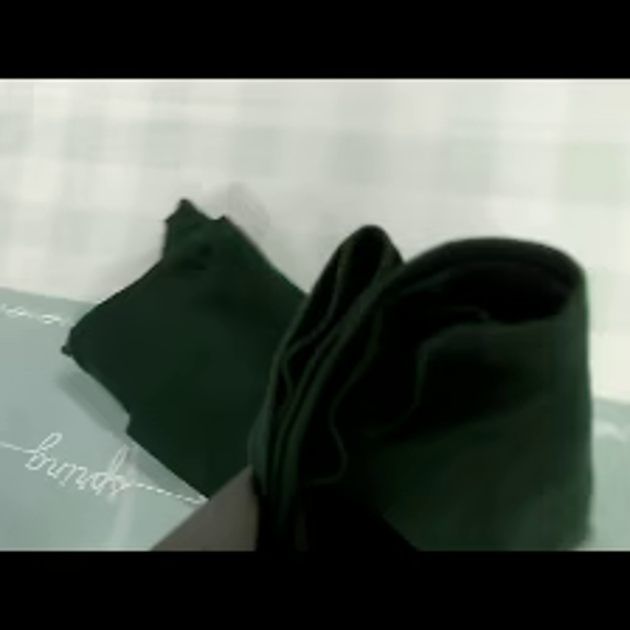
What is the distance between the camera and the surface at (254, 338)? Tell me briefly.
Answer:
The surface at (254, 338) sits about 45.0 centimetres away.
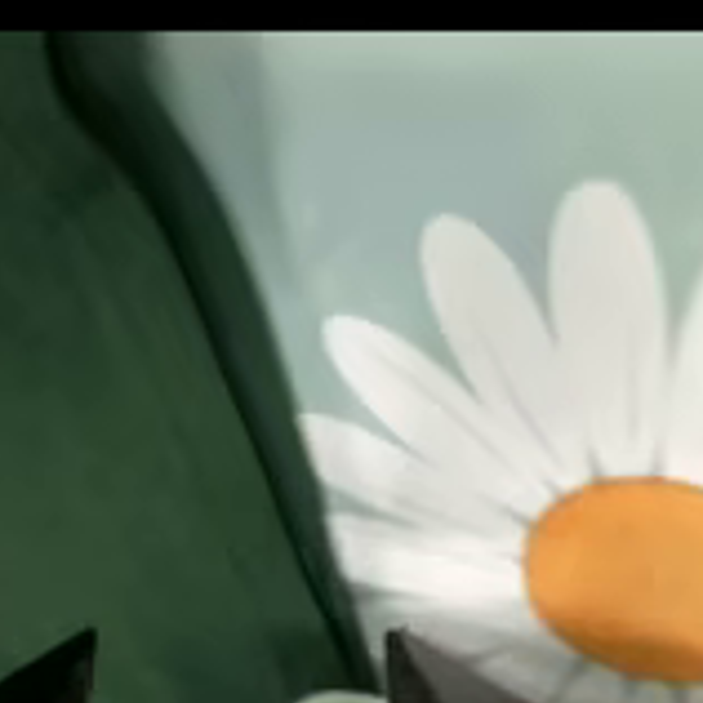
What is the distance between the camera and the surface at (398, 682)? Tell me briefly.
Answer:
The surface at (398, 682) sits about 18.2 centimetres away.
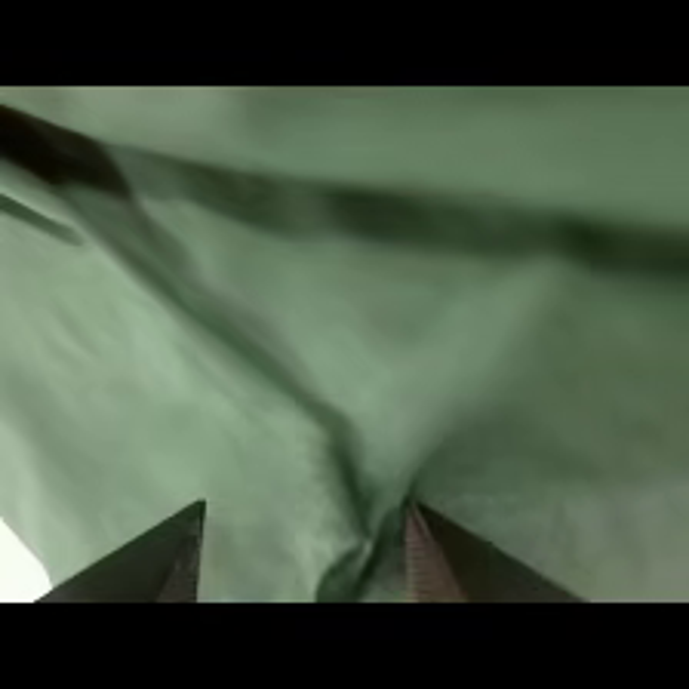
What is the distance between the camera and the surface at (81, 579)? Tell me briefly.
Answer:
The surface at (81, 579) sits about 14.1 centimetres away.
